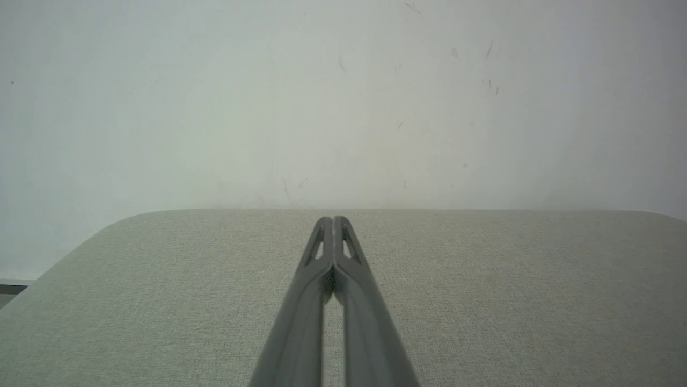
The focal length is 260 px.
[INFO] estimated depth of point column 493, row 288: 11 inches.
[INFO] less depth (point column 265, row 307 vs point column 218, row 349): Point column 218, row 349.
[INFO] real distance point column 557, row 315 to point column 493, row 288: 2 inches.
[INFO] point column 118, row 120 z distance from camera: 20 inches.
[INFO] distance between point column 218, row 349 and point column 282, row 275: 4 inches.
